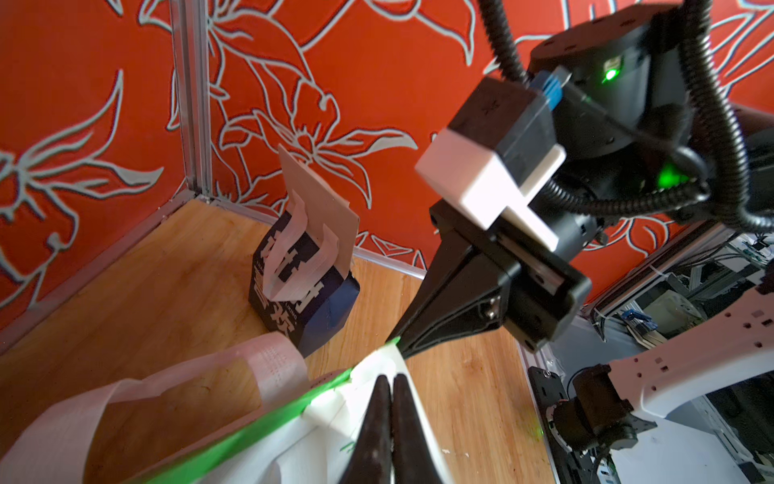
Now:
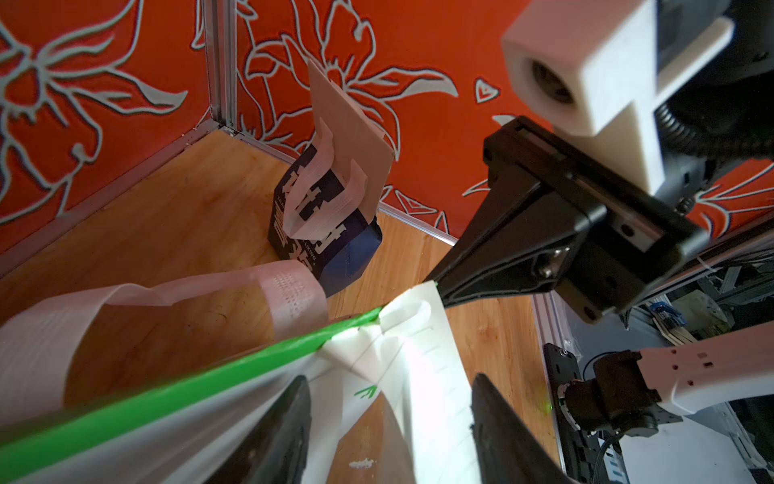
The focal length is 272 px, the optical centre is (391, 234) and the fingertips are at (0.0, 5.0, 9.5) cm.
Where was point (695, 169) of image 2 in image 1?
[589, 220]
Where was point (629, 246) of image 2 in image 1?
[543, 290]
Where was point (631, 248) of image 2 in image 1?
[544, 292]
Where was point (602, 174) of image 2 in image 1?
[516, 235]
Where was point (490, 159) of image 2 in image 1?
[436, 222]
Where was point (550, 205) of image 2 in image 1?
[479, 264]
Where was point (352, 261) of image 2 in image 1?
[333, 314]
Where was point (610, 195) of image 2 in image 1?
[524, 251]
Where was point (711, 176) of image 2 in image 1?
[603, 223]
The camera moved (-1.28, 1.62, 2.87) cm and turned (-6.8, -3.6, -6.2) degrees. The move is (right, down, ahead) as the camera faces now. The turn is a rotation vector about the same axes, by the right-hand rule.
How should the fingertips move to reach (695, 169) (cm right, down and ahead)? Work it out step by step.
Same point in image 1: (589, 220)
Lens distortion: small
With the camera's turn undone = (589, 220) rotated by (6.8, 3.6, 6.2) degrees = (621, 210)
Parallax in x = 621 - 695 = -74 px
Pixels from centre = 621 - 391 = 230 px
Depth = (focal length * move right - pixels from centre * move ahead) / parallax = (272 * (-1.28) - 230 * 2.87) / (-74) = (-348.16 - 660.1) / (-74) = -1008.26 / (-74) = 13.6 cm
Right of the camera ~ 15.3 cm
Down from the camera ~ -3.1 cm
From the fingertips = (right, down, depth) - fingertips = (15.3, -3.1, 13.6) - (0.0, 5.0, 9.5) = (15.3, -8.1, 4.1) cm
Is that point where the fingertips would close? no
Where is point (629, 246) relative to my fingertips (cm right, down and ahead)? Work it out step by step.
Same point in image 1: (543, 290)
Lens distortion: small
With the camera's turn undone = (543, 290) rotated by (6.8, 3.6, 6.2) degrees = (557, 276)
Parallax in x = 557 - 629 = -72 px
Pixels from centre = 557 - 391 = 166 px
Depth = (focal length * move right - pixels from centre * move ahead) / parallax = (272 * (-1.28) - 166 * 2.87) / (-72) = (-348.16 - 476.42) / (-72) = -824.58 / (-72) = 11.5 cm
Right of the camera = (x - centre x) * depth / focal length = (629 - 391) * 11.5 / 272 = 10.1 cm
Down from the camera = (y - centre y) * depth / focal length = (246 - 234) * 11.5 / 272 = 0.5 cm
From the fingertips = (right, down, depth) - fingertips = (10.1, 0.5, 11.5) - (0.0, 5.0, 9.5) = (10.1, -4.5, 2.0) cm
Is that point where the fingertips would close? no
